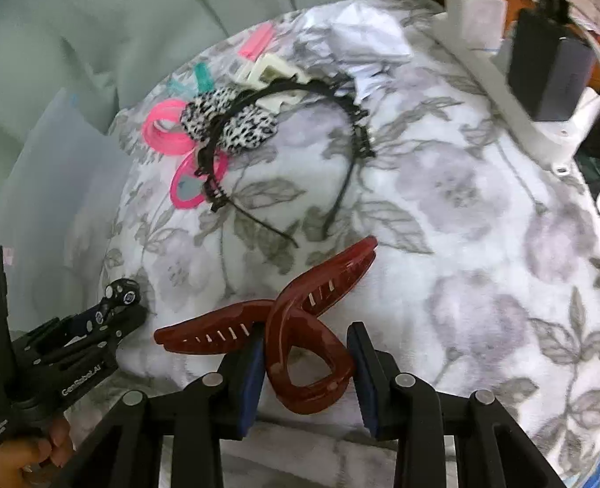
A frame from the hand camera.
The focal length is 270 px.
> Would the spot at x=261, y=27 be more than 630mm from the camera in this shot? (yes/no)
no
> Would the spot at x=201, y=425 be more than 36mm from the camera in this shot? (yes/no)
yes
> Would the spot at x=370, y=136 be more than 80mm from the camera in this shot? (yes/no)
yes
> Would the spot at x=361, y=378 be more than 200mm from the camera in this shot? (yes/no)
no
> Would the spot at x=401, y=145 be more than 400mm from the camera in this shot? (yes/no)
no
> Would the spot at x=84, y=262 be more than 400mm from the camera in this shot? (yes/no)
no
